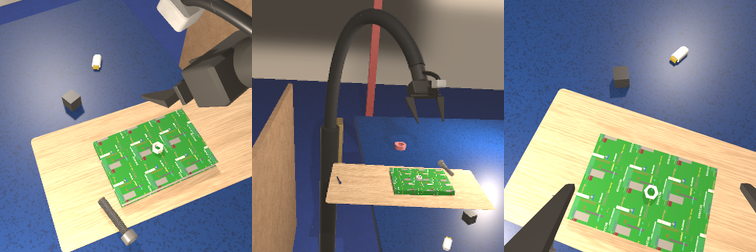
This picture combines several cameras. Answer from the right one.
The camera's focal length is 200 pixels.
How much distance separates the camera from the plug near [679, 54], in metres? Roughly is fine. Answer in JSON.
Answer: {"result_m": 0.40}
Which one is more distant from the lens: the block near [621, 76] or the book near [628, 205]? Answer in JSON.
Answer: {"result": "block"}
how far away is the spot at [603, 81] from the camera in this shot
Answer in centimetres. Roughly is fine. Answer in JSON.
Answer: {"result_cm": 39}
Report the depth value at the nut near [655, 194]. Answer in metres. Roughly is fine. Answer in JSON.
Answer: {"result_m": 0.29}
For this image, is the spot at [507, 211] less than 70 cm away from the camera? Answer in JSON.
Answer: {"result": true}
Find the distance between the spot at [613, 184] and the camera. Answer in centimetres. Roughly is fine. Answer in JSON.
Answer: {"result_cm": 31}
